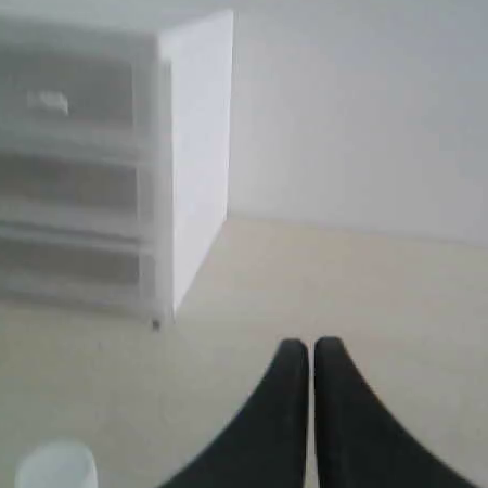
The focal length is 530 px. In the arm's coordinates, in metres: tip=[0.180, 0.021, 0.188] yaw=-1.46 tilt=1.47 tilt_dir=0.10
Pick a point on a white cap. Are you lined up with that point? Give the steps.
White cap: at (55, 482)
Going straight down, the gripper lands: below the picture
Offset right in the picture ≈ -0.109 m
Offset up in the picture ≈ 0.090 m
Picture right, in the arm's axes = (cos(yaw), sin(yaw)) = (cos(-1.46), sin(-1.46)) = (0.111, -0.994)
Picture up, in the arm's axes = (-sin(yaw), cos(yaw)) = (0.994, 0.111)
Move = offset right * picture right + offset up * picture up = -0.109 * (0.111, -0.994) + 0.090 * (0.994, 0.111) = (0.077, 0.118) m
Goal = tip + move = (0.180, 0.021) + (0.077, 0.118) = (0.257, 0.139) m
Length of the move = sqrt(0.077^2 + 0.118^2) = 0.141 m
Lined up (within 0.02 m)? 0.141 >= 0.02, so no
